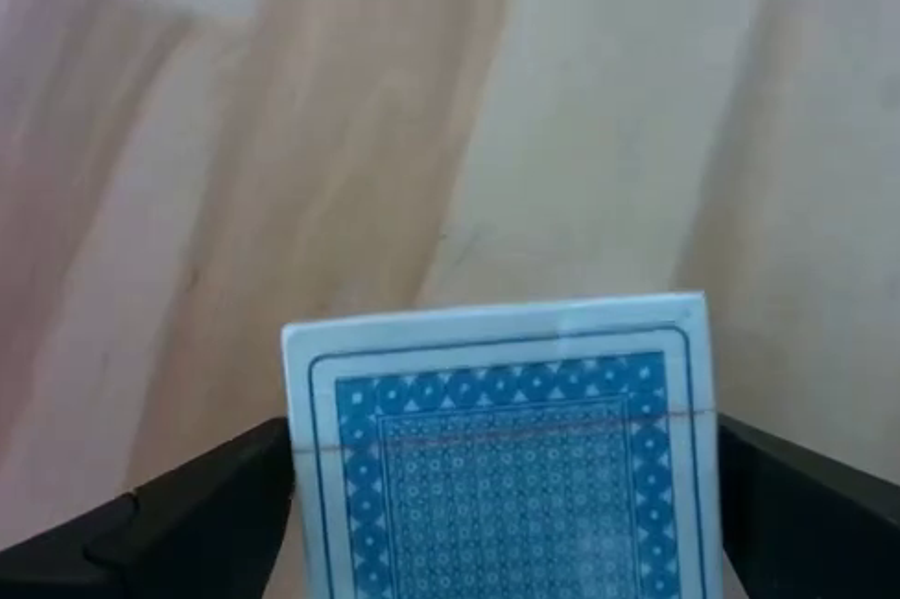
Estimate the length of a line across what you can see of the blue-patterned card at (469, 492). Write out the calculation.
True size ~ 6.4 cm
Edges: (303, 503), (715, 476)
Size in pixels = sqrt((715 - 303)**2 + (503 - 476)**2) = 413 px
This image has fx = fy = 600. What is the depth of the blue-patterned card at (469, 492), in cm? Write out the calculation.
Distance = focal length * true size / size in pixels = 600 * 6.4 / 413 = 9.3 cm
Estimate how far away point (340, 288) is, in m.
0.109
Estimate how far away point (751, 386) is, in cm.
11.1
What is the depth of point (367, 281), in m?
0.109
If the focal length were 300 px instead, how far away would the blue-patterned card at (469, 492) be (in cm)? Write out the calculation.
Distance = focal length * true size / size in pixels = 300 * 6.4 / 413 = 4.6 cm
